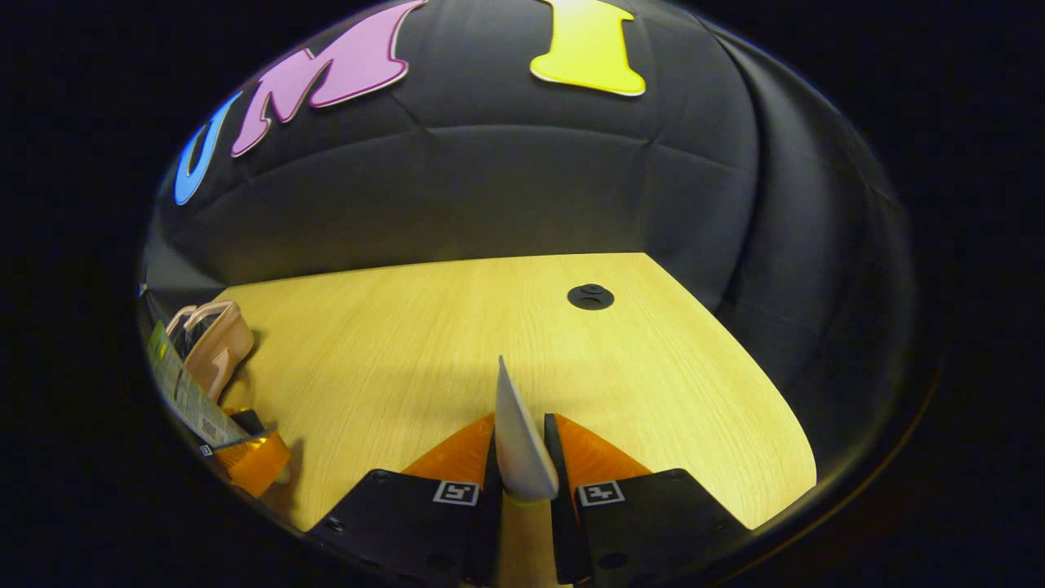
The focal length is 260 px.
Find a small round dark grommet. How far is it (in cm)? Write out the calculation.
Position in the image: (590, 297)
Endpoints: (566, 296), (613, 296)
Size in the image = 613 - 566 = 47 px
Physical size ≈ 5.6 cm
Depth = focal length · physical size / size in the image = 260 · 5.6 / 47 = 31.0 cm
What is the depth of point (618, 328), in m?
0.245
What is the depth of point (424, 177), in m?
0.293
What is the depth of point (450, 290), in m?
0.324
